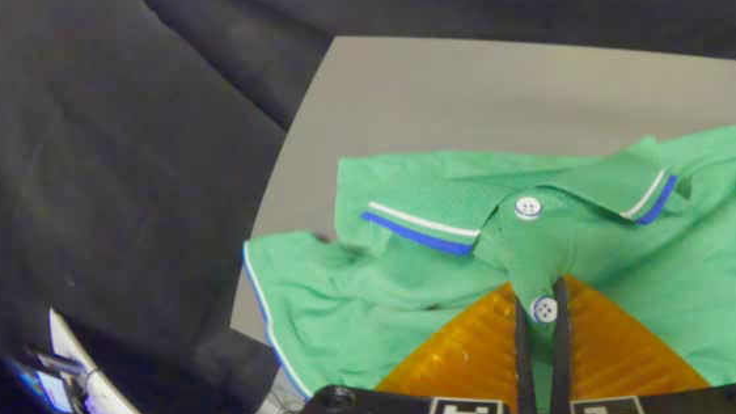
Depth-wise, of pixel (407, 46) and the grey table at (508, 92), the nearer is the grey table at (508, 92).
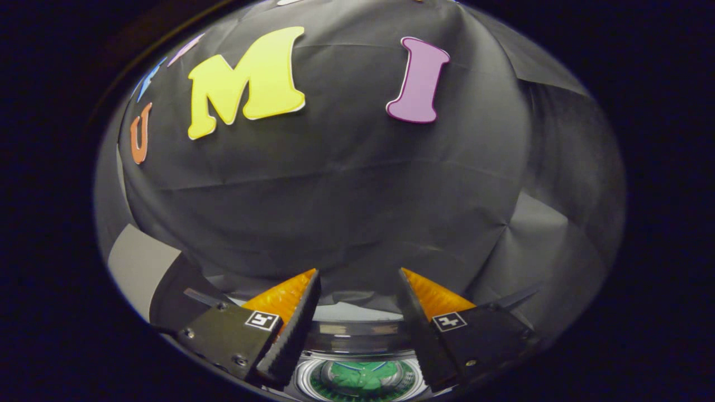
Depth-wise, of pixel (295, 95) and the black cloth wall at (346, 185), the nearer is pixel (295, 95).
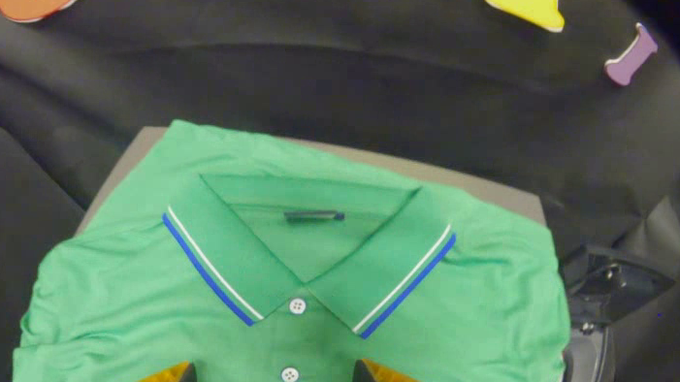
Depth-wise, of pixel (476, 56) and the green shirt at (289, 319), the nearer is the green shirt at (289, 319).
